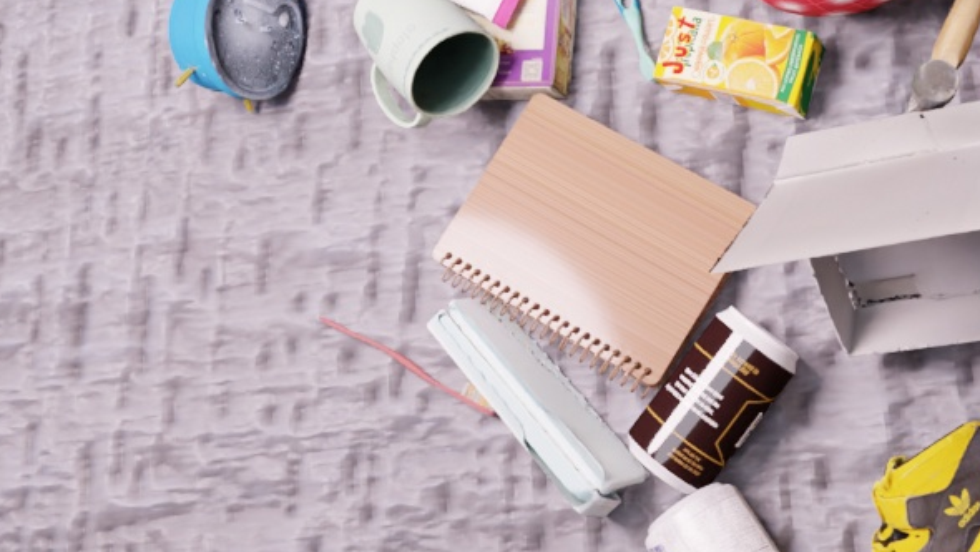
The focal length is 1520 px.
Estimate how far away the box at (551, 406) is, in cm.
116.3
